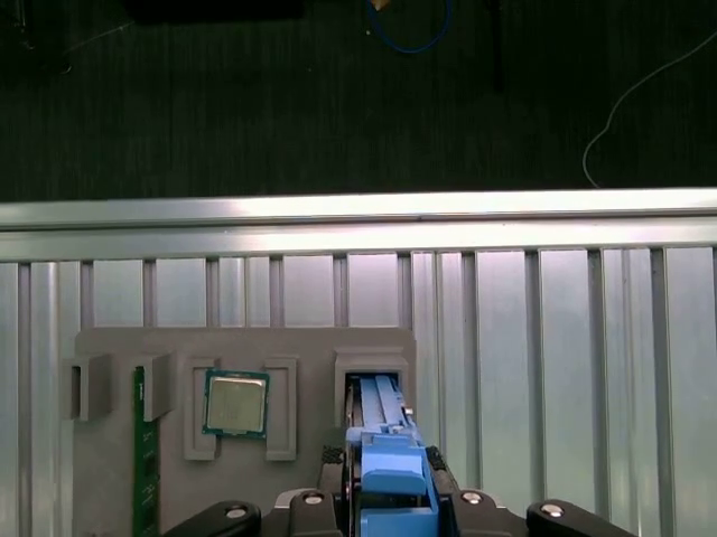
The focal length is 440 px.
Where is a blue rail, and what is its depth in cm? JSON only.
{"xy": [392, 482], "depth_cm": 11.6}
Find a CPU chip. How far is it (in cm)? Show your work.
Position in the image: (236, 404)
Edges: (233, 436), (237, 371)
Size in the image = √((237 - 233)² + (436 - 371)²) = 65 px
Real size ≈ 3.7 cm
Distance from the camera = focal length · real size / size in the image = 440 · 3.7 / 65 = 25.0 cm
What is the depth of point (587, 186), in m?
1.106
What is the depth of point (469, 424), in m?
0.271
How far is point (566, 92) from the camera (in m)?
1.112
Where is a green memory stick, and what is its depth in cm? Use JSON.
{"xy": [140, 459], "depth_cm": 24.3}
